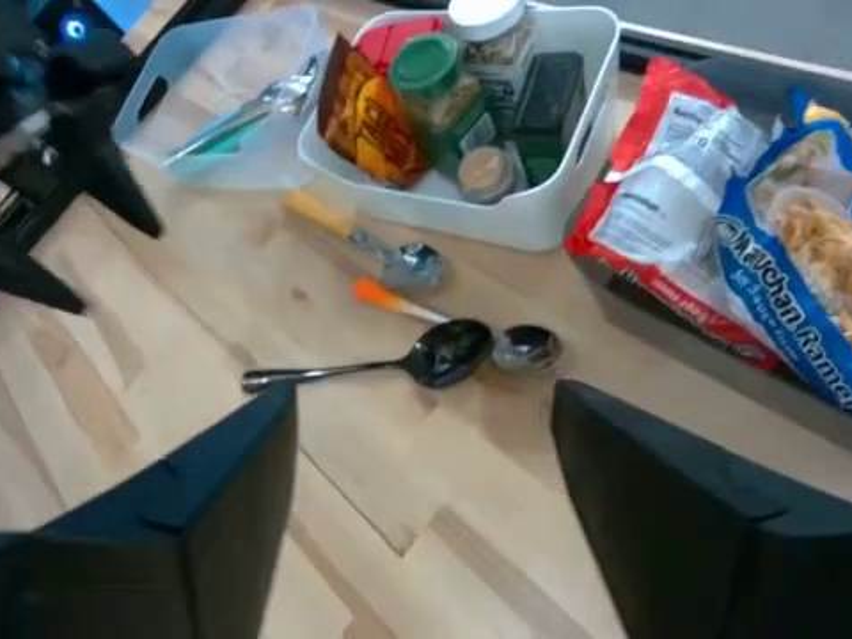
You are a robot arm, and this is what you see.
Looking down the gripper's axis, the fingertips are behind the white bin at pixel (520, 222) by 25.3cm.
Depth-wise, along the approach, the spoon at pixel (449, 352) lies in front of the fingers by 23.4cm.
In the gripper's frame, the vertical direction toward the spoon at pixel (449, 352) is down.
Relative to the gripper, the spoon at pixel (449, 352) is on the right.
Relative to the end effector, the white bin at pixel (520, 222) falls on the right.
